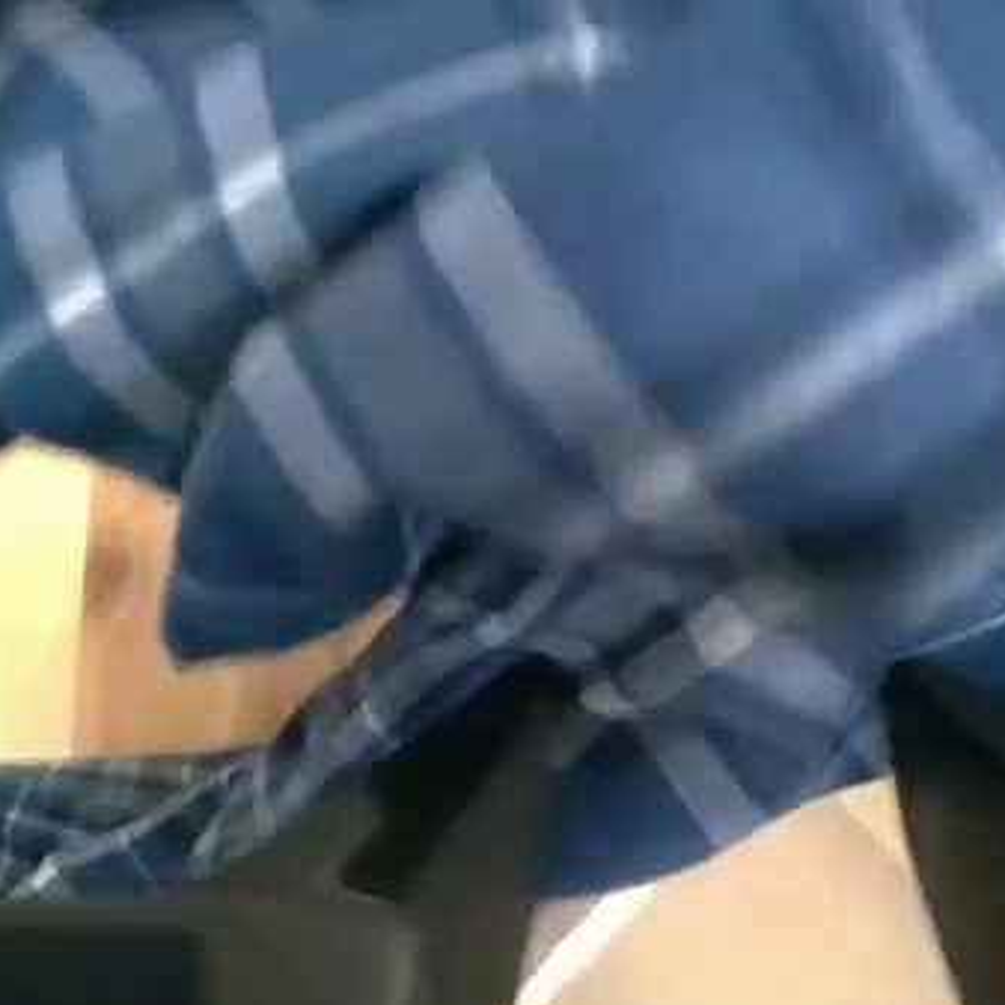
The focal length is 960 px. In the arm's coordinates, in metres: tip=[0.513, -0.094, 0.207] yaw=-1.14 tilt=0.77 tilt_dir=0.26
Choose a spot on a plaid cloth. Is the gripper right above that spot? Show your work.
Plaid cloth: pixel (572, 272)
Going straight down, the gripper lands at: (711, 701)
Error right in the image: about -0.022 m
Error up in the image: about 0.021 m
Image right, in the arm's axes = (cos(yaw), sin(yaw)) = (cos(-1.14), sin(-1.14)) = (0.418, -0.909)
Image up, in the arm's axes = (-sin(yaw), cos(yaw)) = (0.909, 0.418)
Move = error right * image right + error up * image up = -0.022 * (0.418, -0.909) + 0.021 * (0.909, 0.418) = (0.010, 0.029) m
New position = tip + move = (0.513, -0.094) + (0.010, 0.029) = (0.523, -0.065) m
Length of the move = sqrt(0.010^2 + 0.029^2) = 0.031 m
Lined up (within 0.02 m)? 0.031 >= 0.02, so no
